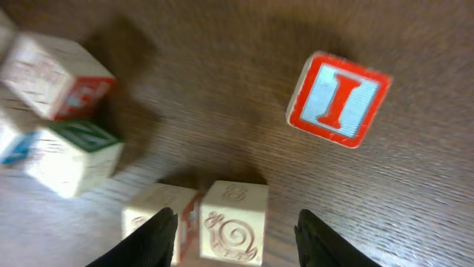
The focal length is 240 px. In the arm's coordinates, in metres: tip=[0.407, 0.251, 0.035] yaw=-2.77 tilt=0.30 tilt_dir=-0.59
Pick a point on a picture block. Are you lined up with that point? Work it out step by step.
Picture block: at (232, 216)
Where the gripper would land: (241, 200)
Error right in the image ~ -0.003 m
Error up in the image ~ -0.006 m
Image right, in the arm's axes = (cos(yaw), sin(yaw)) = (cos(-2.77), sin(-2.77)) = (-0.932, -0.363)
Image up, in the arm's axes = (-sin(yaw), cos(yaw)) = (0.363, -0.932)
Move = error right * image right + error up * image up = -0.003 * (-0.932, -0.363) + (-0.006) * (0.363, -0.932) = (0.001, 0.007) m
Target = tip + move = (0.407, 0.251) + (0.001, 0.007) = (0.408, 0.258) m
Length of the move = sqrt(0.001**2 + 0.007**2) = 0.007 m
Lined up (within 0.02 m)? 0.007 < 0.02, so yes
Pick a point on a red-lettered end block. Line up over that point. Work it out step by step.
Red-lettered end block: at (341, 90)
Where the gripper would land: (241, 200)
Error right in the image ~ 0.038 m
Error up in the image ~ 0.051 m
Image right, in the arm's axes = (cos(yaw), sin(yaw)) = (cos(-2.77), sin(-2.77)) = (-0.932, -0.363)
Image up, in the arm's axes = (-sin(yaw), cos(yaw)) = (0.363, -0.932)
Move = error right * image right + error up * image up = 0.038 * (-0.932, -0.363) + 0.051 * (0.363, -0.932) = (-0.017, -0.061) m
Target = tip + move = (0.407, 0.251) + (-0.017, -0.061) = (0.390, 0.190) m
Length of the move = sqrt((-0.017)**2 + (-0.061)**2) = 0.063 m
Already lined up (within 0.02 m)? 0.063 >= 0.02, so no
